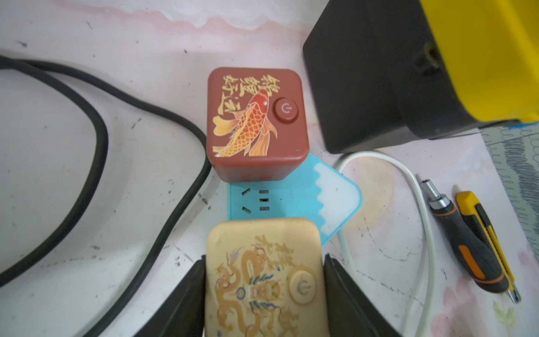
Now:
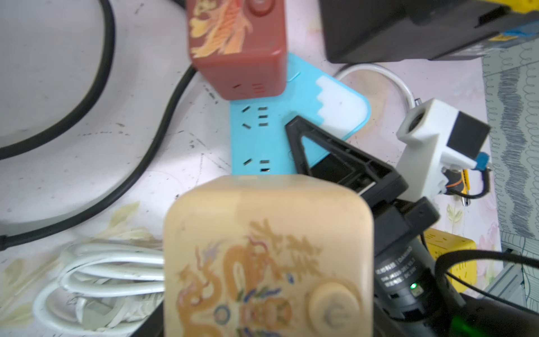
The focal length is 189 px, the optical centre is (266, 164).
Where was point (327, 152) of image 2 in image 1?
hidden
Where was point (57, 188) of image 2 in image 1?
out of view
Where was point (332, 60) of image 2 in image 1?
[332, 151]
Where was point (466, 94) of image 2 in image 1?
[476, 167]
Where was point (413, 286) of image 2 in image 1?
out of view
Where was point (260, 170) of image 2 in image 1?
hidden
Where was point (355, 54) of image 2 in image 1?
[355, 147]
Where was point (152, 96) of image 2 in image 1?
[138, 210]
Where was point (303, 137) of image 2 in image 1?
hidden
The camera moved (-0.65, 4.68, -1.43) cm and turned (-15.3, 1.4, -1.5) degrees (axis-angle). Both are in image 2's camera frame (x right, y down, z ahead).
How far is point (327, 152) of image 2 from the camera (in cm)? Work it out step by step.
Match in image 1: hidden, so can't triangulate
Depth by eye ~ 15.4 cm
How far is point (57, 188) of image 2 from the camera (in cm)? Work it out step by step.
Match in image 1: out of view, so can't triangulate
Depth by eye ~ 14.6 cm
